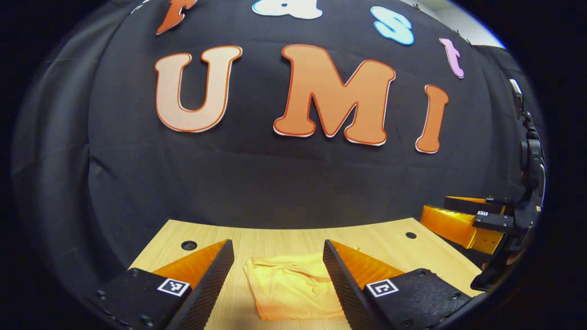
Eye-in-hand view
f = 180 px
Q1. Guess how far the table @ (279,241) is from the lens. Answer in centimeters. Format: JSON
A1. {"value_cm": 56.6}

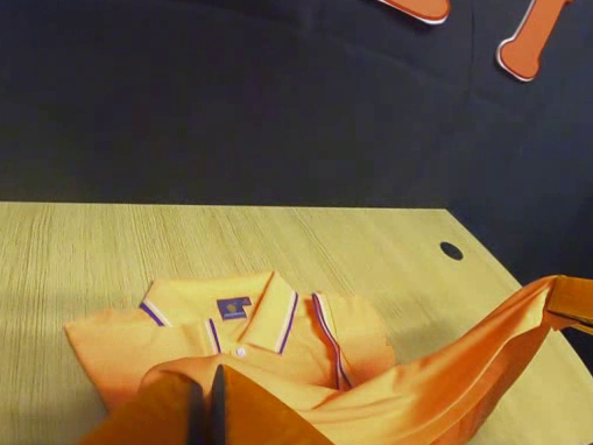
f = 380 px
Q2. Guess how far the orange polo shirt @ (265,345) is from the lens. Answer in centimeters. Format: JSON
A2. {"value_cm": 37.3}

